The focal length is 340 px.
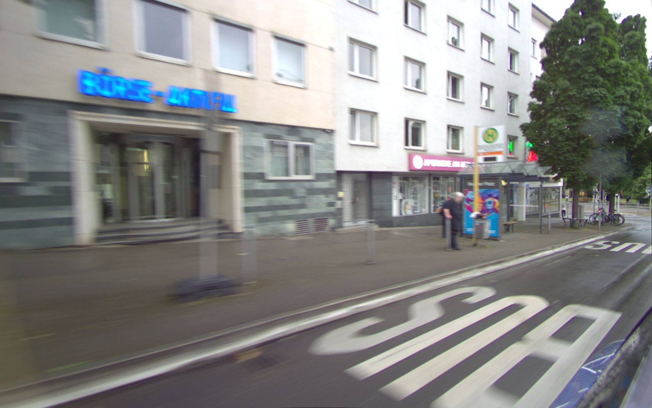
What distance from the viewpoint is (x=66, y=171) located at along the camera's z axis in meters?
7.93

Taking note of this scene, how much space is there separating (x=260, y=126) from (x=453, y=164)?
10965 millimetres

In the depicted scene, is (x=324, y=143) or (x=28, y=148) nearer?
(x=28, y=148)

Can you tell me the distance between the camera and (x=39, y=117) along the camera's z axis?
7.62 m

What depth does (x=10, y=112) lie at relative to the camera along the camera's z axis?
24.0ft

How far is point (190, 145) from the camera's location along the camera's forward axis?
1373cm

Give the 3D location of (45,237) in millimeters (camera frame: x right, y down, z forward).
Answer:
(-6349, 818, 7746)

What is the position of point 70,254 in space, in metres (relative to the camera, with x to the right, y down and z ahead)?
(-5.49, 1.13, 7.38)

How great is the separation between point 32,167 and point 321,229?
27.5 feet

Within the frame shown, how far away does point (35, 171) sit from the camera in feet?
24.9

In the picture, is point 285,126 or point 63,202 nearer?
point 63,202

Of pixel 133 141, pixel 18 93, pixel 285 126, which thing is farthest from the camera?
pixel 285 126

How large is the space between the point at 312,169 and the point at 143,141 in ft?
18.1

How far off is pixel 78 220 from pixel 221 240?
3.46 meters

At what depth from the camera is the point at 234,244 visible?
30.6 feet

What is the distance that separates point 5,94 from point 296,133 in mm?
7442

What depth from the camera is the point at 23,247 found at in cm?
750

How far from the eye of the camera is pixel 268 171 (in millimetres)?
11601

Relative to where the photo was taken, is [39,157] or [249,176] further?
[249,176]

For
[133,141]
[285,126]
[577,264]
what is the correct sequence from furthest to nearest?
[285,126]
[133,141]
[577,264]

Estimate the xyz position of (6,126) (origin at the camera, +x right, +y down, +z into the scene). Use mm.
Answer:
(-7064, -1579, 7570)

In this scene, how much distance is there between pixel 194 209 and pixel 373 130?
312 inches

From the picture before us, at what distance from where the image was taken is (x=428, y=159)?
635 inches
